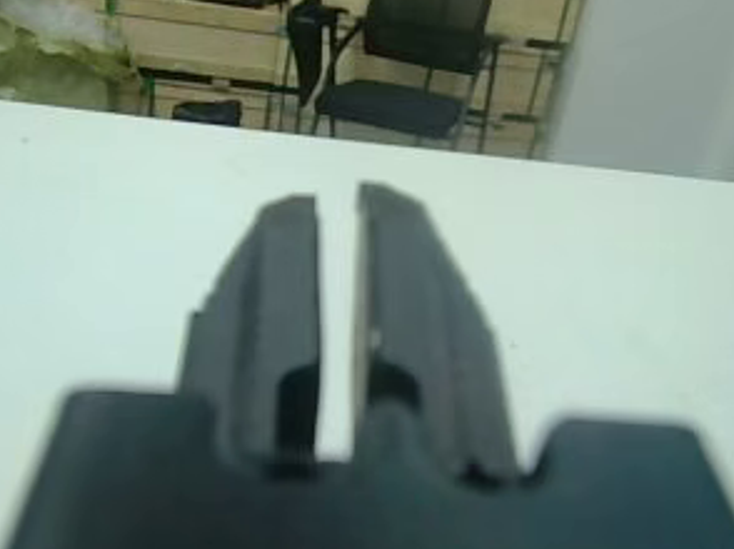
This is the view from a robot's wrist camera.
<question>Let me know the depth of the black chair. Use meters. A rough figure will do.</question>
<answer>Depth: 2.4 m.</answer>
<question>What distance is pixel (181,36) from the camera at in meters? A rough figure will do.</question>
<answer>Roughly 2.6 m.</answer>
